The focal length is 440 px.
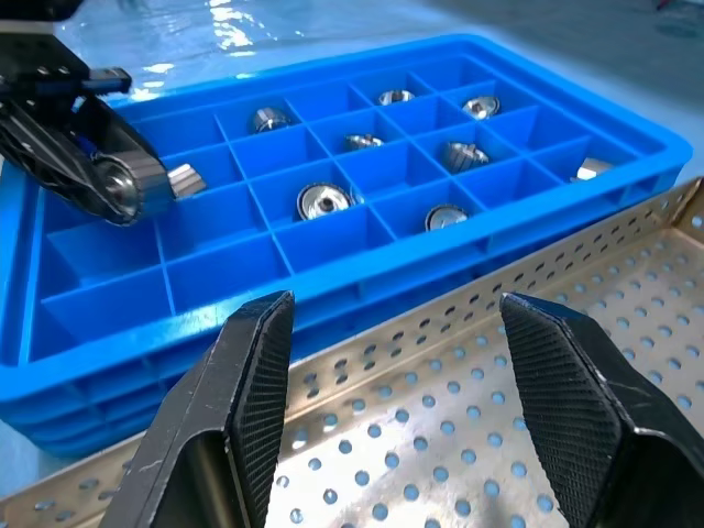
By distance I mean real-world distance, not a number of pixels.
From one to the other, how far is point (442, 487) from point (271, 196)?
0.603ft

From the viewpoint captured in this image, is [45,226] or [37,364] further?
[45,226]

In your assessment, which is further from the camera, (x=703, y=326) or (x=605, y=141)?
(x=605, y=141)

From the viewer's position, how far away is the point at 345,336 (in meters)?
0.216

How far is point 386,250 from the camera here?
196mm

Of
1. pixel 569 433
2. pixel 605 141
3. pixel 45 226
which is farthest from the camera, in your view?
pixel 605 141

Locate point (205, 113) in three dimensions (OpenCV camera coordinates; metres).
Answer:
(-0.103, -0.111, 0.321)

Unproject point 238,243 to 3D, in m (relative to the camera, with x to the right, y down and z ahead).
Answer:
(-0.055, -0.010, 0.224)

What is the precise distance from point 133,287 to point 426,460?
0.157 metres

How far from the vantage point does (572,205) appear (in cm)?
22.2

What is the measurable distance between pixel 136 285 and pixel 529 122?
0.969 ft

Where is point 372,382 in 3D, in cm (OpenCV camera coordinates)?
(1.3, 5.8, 21.4)

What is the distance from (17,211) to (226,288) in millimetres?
116

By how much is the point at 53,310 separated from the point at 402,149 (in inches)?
8.74

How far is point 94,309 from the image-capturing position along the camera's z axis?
207 millimetres

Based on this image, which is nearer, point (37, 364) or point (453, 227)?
point (37, 364)

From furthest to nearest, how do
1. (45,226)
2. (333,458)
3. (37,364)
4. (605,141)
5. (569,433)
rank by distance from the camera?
(605,141) → (45,226) → (333,458) → (37,364) → (569,433)

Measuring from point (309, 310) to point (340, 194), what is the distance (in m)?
0.099

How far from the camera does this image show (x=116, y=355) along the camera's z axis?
6.12 inches

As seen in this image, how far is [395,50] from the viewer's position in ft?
1.193

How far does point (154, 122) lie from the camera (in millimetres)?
309

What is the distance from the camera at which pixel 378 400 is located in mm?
207

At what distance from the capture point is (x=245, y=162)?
30.2 cm
